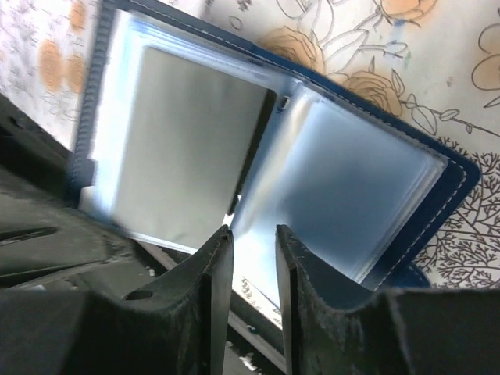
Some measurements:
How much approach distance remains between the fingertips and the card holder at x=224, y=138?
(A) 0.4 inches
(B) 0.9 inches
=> (B)
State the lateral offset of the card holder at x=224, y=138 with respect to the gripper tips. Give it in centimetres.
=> left: 1.2 centimetres
